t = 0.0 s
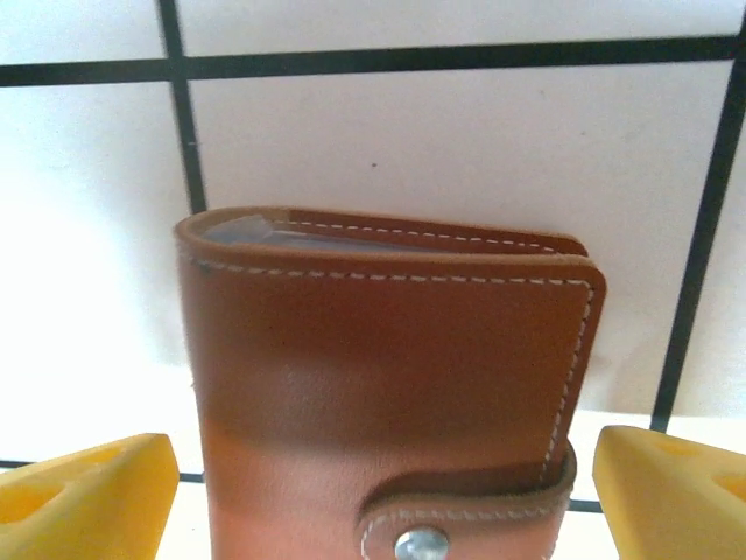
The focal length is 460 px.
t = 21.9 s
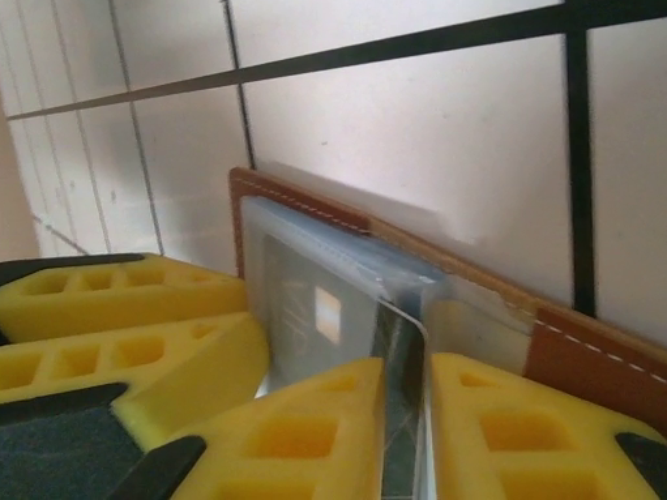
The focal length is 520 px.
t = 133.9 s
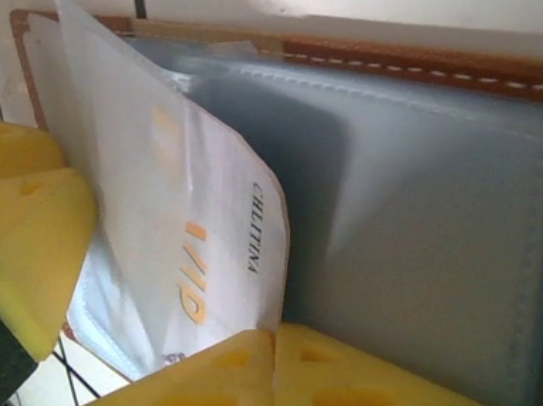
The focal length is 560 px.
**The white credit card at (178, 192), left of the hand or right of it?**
Confirmed: left.

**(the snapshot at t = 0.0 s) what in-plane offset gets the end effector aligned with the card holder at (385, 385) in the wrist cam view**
Go 0 millimetres right and 24 millimetres up.

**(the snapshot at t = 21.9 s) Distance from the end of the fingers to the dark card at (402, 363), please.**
The gap is 3 millimetres.

